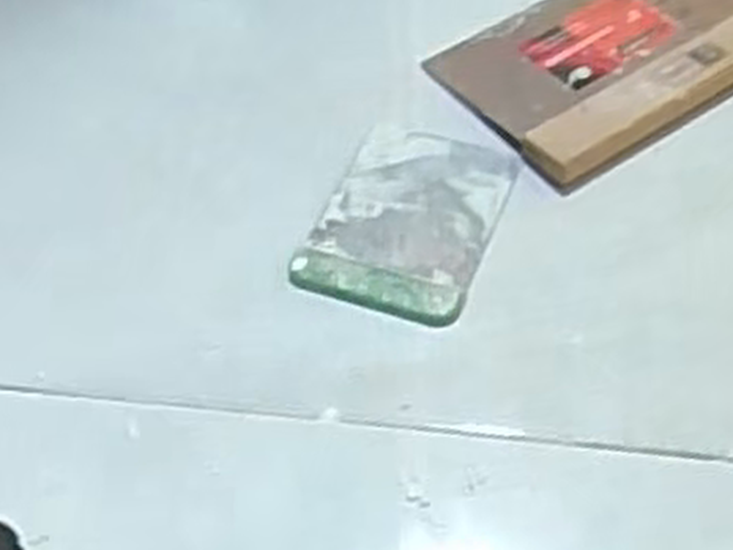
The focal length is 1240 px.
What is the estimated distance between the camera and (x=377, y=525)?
1.625ft

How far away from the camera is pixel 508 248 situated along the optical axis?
1.865 ft

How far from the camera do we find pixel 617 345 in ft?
1.758

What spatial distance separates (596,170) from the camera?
59.4cm

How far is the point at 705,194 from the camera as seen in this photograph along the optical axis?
1.896 ft

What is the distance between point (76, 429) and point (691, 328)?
0.267 metres

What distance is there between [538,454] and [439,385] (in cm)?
5.3

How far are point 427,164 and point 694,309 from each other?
5.77 inches

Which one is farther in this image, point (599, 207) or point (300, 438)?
point (599, 207)

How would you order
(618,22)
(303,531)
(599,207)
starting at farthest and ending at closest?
(618,22)
(599,207)
(303,531)

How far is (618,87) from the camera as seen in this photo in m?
0.611

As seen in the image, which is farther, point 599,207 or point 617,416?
point 599,207

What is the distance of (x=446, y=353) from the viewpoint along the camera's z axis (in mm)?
538

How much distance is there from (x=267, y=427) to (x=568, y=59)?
0.839 feet

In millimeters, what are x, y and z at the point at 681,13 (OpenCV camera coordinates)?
(167, -139, 649)

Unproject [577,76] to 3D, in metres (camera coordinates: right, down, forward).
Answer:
(0.108, -0.102, 0.628)

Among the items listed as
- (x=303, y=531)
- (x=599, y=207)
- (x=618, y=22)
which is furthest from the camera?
(x=618, y=22)

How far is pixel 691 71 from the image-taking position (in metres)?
0.614

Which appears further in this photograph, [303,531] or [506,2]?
[506,2]

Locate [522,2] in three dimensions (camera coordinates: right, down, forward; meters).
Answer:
(0.087, -0.152, 0.682)

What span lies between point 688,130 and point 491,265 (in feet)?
0.420

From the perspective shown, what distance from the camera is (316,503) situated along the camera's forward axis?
1.653 feet

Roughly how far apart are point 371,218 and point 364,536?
0.158 m
